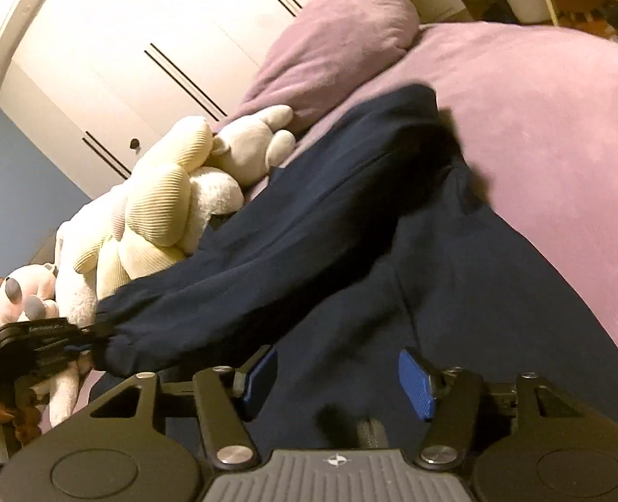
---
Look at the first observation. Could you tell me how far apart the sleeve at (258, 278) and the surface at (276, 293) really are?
1.6 cm
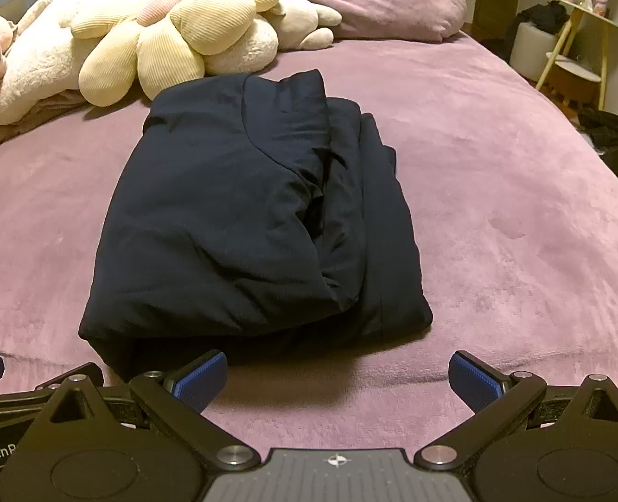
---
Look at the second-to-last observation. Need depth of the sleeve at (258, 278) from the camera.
20.8 cm
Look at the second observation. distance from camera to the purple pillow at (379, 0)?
71.6 cm
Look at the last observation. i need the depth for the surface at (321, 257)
22.3 cm
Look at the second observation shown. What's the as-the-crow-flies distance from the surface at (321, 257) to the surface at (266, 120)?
15.3 cm
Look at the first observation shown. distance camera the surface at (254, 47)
180.3 cm
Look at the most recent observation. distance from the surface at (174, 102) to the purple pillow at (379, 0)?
67.6 cm
